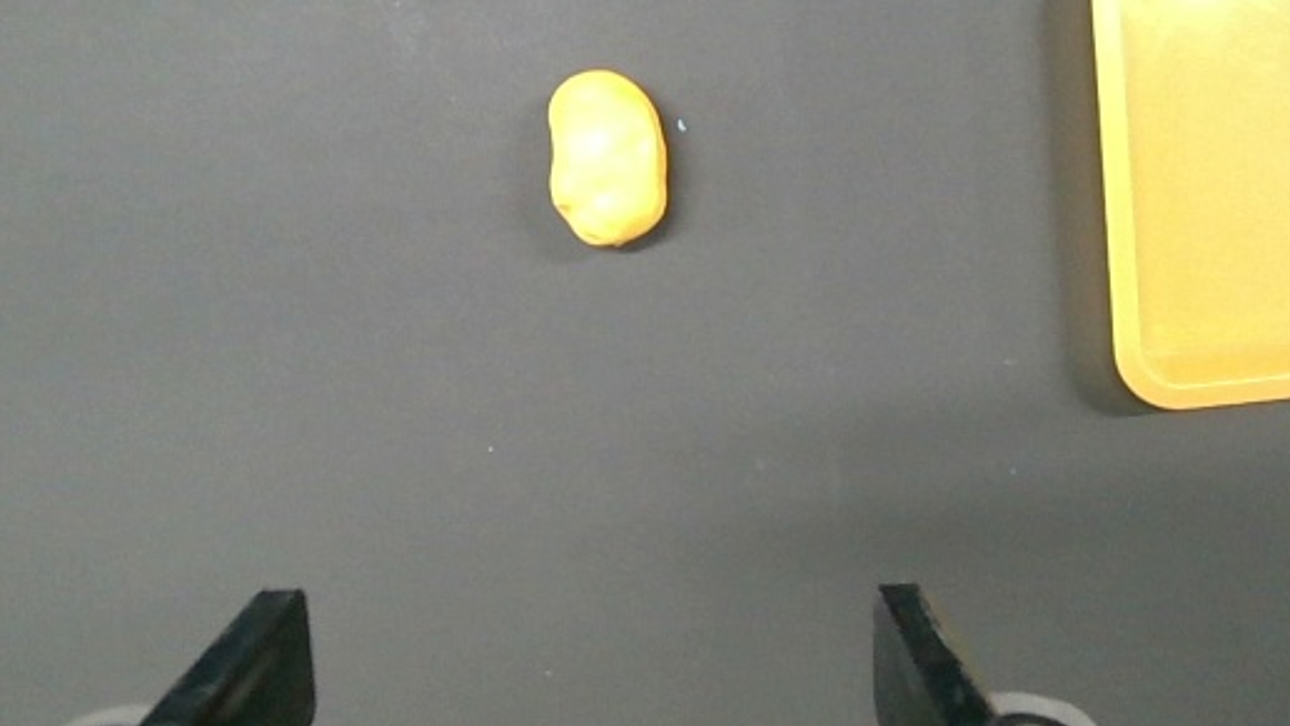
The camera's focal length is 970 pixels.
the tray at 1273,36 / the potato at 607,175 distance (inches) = 14.6
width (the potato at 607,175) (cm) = 5.9
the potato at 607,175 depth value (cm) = 49.8
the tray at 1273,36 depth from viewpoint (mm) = 523
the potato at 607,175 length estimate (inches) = 3.6
